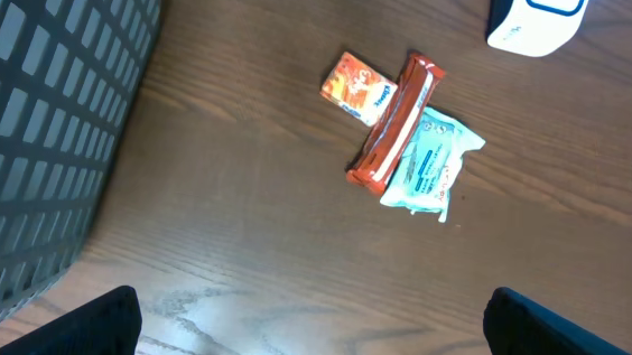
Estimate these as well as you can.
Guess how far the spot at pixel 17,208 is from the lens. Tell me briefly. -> From the viewpoint of this photo, the spot at pixel 17,208 is 0.221 metres away.
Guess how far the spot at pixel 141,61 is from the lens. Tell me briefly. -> From the viewpoint of this photo, the spot at pixel 141,61 is 0.371 metres away.
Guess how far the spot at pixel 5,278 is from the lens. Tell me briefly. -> From the viewpoint of this photo, the spot at pixel 5,278 is 0.231 metres away.
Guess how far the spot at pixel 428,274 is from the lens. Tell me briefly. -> From the viewpoint of this photo, the spot at pixel 428,274 is 0.443 metres away.
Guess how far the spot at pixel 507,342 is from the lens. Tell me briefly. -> From the viewpoint of this photo, the spot at pixel 507,342 is 0.087 metres away.
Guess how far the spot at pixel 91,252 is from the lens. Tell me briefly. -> From the viewpoint of this photo, the spot at pixel 91,252 is 0.392 metres away.
